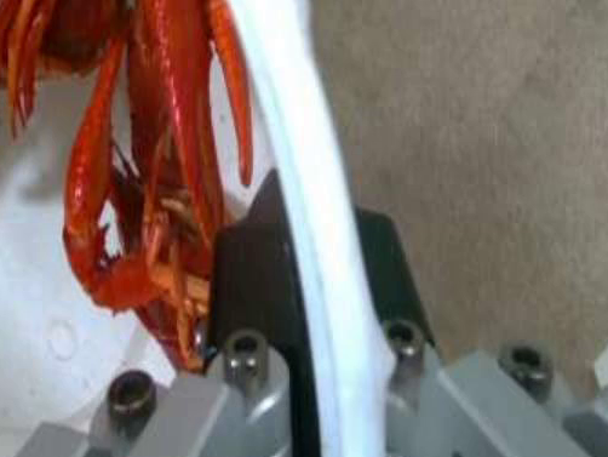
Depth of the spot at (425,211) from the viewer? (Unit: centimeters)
Roughly 69.0 cm from the viewpoint.
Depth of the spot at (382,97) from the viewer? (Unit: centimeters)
Roughly 66.5 cm from the viewpoint.
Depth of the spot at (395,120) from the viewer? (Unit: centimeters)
Roughly 67.0 cm from the viewpoint.
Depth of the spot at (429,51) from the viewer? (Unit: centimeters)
Roughly 65.0 cm from the viewpoint.
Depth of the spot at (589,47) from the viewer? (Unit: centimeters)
Roughly 63.8 cm from the viewpoint.
